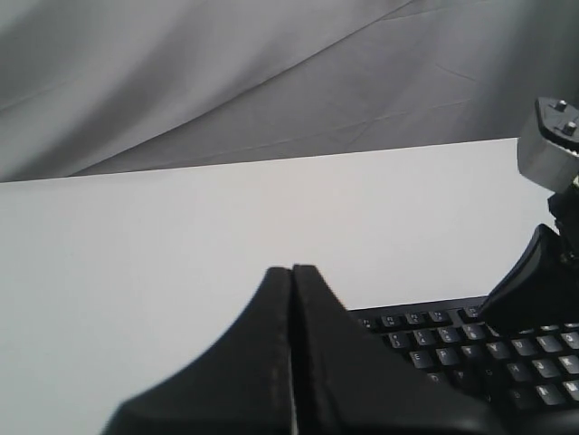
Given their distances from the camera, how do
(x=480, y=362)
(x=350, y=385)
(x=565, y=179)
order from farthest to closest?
(x=480, y=362)
(x=565, y=179)
(x=350, y=385)

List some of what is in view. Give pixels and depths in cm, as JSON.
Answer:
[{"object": "keyboard", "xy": [451, 349], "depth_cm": 32.6}]

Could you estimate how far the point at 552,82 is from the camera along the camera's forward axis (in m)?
1.03

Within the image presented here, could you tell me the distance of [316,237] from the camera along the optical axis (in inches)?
18.79

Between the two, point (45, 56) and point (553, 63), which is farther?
point (553, 63)

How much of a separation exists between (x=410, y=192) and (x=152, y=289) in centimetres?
31.6

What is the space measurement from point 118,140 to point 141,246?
0.55m

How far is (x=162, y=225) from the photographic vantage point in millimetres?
512

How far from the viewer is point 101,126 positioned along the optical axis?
36.68 inches

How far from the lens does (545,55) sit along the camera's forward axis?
3.290 ft

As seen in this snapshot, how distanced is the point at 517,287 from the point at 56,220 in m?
0.49

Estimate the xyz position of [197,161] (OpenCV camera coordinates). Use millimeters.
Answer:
(-209, -82, 1032)

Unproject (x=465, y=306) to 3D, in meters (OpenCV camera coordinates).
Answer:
(0.141, 0.087, 0.357)

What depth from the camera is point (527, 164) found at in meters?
0.23

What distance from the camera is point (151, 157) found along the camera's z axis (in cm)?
100.4

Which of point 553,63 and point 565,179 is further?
point 553,63

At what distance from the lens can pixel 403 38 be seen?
3.176ft

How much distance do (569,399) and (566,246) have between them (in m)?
0.12
